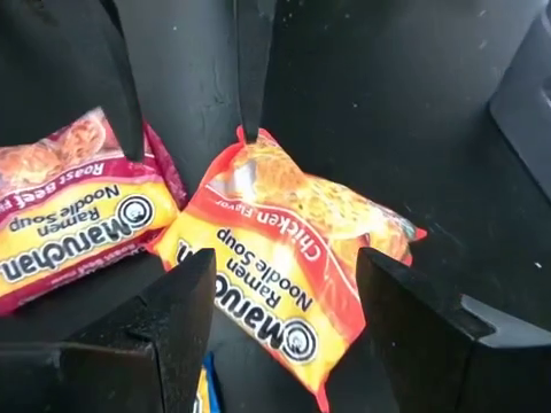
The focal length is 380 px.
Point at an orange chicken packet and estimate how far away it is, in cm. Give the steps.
Location: (289, 258)
Opposite edges: (241, 325), (330, 182)
Apparent span = sqrt((330 - 241)^2 + (325 - 182)^2) = 168 px
Actual span: about 9.5 cm
Distance = focal length * actual span / apparent span = 380 * 9.5 / 168 = 21.5 cm
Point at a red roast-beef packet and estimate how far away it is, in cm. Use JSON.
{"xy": [67, 218], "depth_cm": 22.8}
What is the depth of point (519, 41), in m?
0.30
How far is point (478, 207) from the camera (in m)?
0.25
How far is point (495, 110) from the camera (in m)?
0.27
